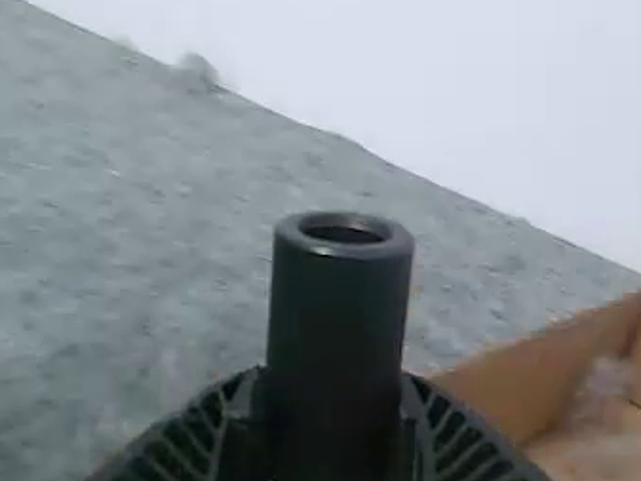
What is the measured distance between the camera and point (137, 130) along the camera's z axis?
0.45m

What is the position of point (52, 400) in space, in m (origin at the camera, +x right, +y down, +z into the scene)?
(-0.073, 0.044, 0.243)

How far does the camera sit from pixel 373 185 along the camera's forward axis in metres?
0.46

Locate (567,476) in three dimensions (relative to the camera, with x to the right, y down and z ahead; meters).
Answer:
(0.078, 0.074, 0.267)

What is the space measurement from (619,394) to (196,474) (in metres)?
0.24

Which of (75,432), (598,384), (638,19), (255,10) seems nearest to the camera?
(75,432)

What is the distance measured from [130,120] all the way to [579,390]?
0.904ft

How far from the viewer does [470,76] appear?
17.90 inches

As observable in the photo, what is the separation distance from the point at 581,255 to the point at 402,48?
0.15m

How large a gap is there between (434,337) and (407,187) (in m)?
0.15

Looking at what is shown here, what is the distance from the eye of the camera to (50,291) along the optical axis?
290 millimetres

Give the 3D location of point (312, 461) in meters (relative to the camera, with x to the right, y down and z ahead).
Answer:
(-0.001, 0.030, 0.120)

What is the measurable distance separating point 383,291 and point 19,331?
186mm

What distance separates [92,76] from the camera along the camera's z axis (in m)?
0.51

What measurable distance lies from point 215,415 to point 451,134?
37.5 centimetres

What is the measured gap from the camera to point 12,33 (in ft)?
1.84

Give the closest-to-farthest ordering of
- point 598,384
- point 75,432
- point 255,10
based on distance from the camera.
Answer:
point 75,432 < point 598,384 < point 255,10

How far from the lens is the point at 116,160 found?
0.40 meters

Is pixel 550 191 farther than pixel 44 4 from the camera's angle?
No

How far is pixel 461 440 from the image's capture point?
0.347 feet

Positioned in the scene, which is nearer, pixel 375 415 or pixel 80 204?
pixel 375 415

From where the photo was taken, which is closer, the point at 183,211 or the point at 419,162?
the point at 183,211

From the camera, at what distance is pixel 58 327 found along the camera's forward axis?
272mm
